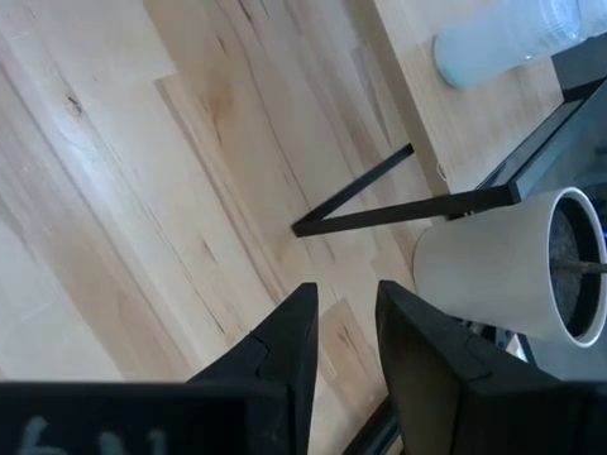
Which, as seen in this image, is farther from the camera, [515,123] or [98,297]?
[515,123]

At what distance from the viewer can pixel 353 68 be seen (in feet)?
1.28

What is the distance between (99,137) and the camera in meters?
0.25

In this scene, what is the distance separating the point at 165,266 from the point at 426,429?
223 millimetres

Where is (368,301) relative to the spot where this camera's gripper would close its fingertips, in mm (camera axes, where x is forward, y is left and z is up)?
(266, -47, -48)

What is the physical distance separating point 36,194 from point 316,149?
0.687 feet

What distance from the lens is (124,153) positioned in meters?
0.26

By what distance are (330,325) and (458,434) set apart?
0.953 feet

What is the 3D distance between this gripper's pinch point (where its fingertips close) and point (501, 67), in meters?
0.17

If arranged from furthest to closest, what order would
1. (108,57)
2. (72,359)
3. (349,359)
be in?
1. (349,359)
2. (108,57)
3. (72,359)

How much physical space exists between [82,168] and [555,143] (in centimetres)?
27.9

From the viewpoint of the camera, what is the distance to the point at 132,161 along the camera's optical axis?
0.850 feet

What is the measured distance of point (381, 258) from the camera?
39.0 cm

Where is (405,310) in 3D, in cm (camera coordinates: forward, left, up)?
(8.5, -2.1, -1.7)

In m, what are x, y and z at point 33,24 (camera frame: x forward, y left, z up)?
(0.233, 0.153, 0.115)

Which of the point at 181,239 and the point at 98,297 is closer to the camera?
the point at 98,297

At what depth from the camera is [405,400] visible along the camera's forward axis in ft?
0.27

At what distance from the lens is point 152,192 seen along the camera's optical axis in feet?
0.87

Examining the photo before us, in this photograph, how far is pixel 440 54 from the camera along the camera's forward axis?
218 mm

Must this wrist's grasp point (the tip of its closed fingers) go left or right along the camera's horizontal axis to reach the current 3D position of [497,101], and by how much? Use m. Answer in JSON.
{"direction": "right", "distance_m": 0.109}

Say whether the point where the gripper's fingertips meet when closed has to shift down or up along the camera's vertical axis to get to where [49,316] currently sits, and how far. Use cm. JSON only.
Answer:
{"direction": "down", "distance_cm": 2.9}

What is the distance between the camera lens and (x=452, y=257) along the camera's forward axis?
37.6cm

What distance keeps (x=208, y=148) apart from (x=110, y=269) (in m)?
0.10

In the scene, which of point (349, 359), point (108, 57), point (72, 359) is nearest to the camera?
point (72, 359)

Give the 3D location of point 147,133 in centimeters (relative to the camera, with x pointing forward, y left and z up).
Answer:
(26.7, 10.1, 6.1)

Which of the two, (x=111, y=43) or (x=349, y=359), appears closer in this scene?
(x=111, y=43)

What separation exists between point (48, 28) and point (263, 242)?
188mm
